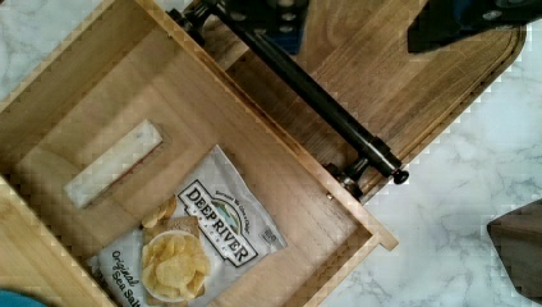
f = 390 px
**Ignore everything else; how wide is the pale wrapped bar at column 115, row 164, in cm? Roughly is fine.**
3

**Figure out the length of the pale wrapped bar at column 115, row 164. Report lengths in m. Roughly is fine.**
0.12

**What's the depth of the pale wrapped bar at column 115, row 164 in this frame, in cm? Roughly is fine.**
41

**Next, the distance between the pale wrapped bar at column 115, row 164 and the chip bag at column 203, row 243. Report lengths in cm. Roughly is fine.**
12

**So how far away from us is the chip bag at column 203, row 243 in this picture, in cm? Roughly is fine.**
40

